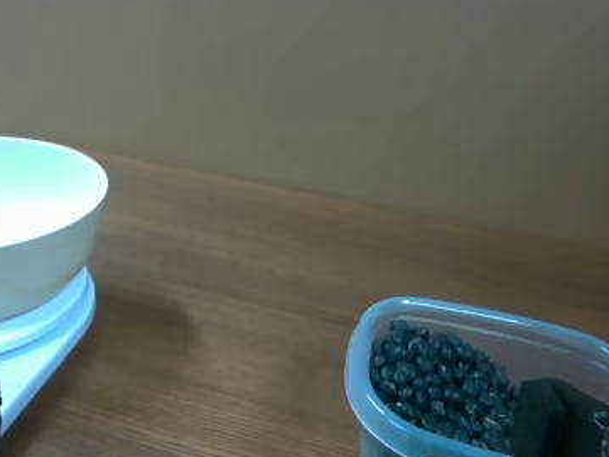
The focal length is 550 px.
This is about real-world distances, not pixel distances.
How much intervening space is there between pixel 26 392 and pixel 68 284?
7.2 cm

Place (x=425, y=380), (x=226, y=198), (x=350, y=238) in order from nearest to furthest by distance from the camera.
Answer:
(x=425, y=380)
(x=350, y=238)
(x=226, y=198)

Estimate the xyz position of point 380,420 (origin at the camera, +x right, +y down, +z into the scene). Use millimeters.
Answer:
(34, 86, 253)

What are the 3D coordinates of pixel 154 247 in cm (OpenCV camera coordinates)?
(-13.5, 1.6, 48.4)

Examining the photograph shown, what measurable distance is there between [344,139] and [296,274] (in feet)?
0.642

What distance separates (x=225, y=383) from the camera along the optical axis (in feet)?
1.159

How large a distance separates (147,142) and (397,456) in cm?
50.0

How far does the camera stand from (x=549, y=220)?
0.612 meters

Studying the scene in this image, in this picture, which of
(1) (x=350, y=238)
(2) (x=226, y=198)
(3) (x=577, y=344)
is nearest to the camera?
(3) (x=577, y=344)

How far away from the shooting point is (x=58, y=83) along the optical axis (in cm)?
63.4

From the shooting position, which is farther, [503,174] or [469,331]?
[503,174]

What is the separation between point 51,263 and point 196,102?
355mm

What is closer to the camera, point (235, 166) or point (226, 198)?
point (226, 198)

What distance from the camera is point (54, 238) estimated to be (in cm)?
29.2

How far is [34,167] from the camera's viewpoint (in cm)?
39.3

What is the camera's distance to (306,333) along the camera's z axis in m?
0.412

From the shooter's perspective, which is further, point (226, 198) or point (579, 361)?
point (226, 198)

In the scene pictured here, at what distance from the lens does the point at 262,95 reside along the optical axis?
601mm

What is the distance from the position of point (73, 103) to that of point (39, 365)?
0.426 m

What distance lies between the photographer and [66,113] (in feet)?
2.135

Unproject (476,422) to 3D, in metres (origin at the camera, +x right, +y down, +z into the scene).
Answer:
(0.081, 0.092, 0.269)

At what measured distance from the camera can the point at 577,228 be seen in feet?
2.006

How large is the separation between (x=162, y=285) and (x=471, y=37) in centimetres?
37.9
